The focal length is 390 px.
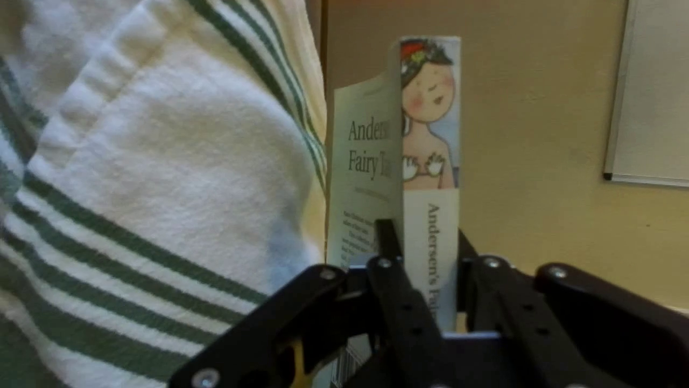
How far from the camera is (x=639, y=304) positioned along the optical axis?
10.4 cm

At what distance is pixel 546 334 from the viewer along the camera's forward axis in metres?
0.087

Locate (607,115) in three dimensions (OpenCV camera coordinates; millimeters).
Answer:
(692, -215, 1050)

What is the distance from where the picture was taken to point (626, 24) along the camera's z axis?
0.973 m

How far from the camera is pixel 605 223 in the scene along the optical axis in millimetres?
1127

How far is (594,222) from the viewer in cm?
113.5

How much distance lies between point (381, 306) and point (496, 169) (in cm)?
117.4

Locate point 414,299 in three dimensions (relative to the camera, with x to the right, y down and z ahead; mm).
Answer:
(17, 26, 100)

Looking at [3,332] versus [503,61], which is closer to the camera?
[3,332]

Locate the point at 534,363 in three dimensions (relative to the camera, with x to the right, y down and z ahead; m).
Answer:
(0.037, 0.033, 0.077)

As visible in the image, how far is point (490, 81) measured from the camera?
1120 mm

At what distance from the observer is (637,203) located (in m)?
1.086

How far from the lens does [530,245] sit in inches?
47.78

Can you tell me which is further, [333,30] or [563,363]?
[333,30]

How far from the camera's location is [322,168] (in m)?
0.260

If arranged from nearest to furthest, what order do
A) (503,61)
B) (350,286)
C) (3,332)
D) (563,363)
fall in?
1. (563,363)
2. (350,286)
3. (3,332)
4. (503,61)

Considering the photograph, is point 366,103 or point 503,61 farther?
point 503,61

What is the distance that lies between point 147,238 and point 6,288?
0.054 meters

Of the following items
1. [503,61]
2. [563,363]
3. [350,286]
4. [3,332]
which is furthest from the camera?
[503,61]

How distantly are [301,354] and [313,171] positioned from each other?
141 mm

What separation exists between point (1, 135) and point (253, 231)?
112 mm

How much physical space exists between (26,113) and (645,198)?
1314 mm

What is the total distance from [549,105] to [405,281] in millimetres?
1151
